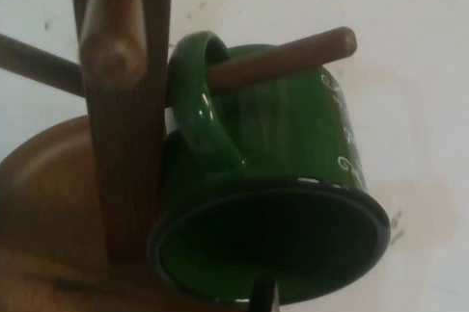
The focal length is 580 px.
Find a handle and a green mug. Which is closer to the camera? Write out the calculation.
Handle: at (198, 50), depth: about 19.1 cm
Green mug: at (268, 223), depth: about 26.3 cm
Comparison: 19.1 < 26.3
Closer to the camera: handle
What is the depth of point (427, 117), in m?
0.400
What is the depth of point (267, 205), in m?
0.266
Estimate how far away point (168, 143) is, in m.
0.212
